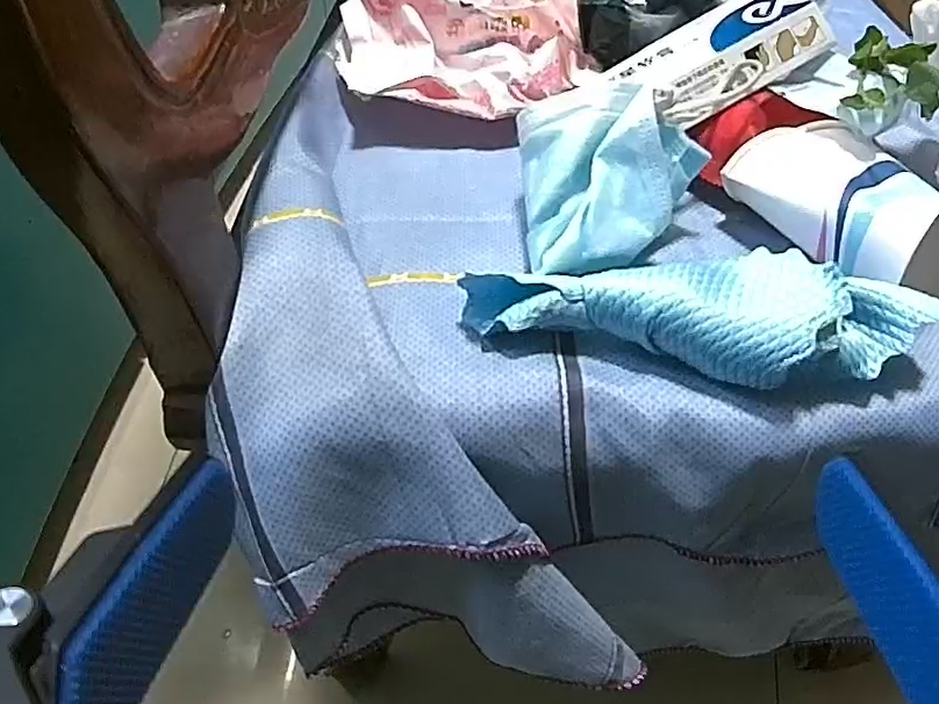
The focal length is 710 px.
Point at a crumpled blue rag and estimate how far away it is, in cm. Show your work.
Position in the image: (702, 313)
Edge pixels: (702, 261), (702, 375)
Size in pixels = 375 - 261 = 114 px
Real size ≈ 4.1 cm
Depth = focal length × real size / size in pixels = 710 × 4.1 / 114 = 25.5 cm
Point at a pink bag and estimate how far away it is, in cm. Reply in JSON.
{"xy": [446, 40], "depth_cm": 35.5}
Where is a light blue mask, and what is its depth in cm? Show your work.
Position in the image: (597, 173)
Edge pixels: (522, 179), (696, 171)
Size in pixels = √((696 - 522)² + (179 - 171)²) = 174 px
Real size ≈ 7.4 cm
Depth = focal length × real size / size in pixels = 710 × 7.4 / 174 = 30.2 cm
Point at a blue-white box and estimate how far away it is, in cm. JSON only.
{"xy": [737, 45], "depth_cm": 31.7}
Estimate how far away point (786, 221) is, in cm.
28.3
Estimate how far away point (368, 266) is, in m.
0.29
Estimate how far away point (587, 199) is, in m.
0.28
